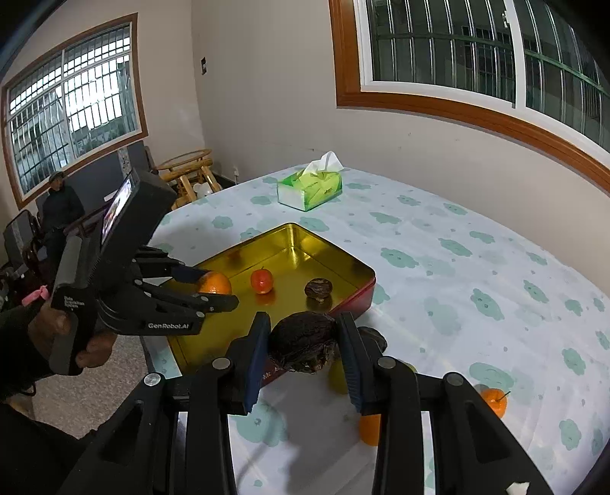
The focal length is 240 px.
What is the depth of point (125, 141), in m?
1.82
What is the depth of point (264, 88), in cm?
120.3
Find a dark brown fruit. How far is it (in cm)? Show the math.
Pixel: (318, 289)
Endpoints: (307, 284), (330, 293)
Size in the image = √((330 − 307)² + (293 − 284)²) = 25 px
True size ≈ 3.1 cm
Depth = focal length × true size ÷ size in the image = 240 × 3.1 ÷ 25 = 29.8 cm
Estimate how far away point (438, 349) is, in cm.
22.4
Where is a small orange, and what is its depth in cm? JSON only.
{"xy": [212, 282], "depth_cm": 22.7}
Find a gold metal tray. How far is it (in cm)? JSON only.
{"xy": [297, 256], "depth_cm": 37.7}
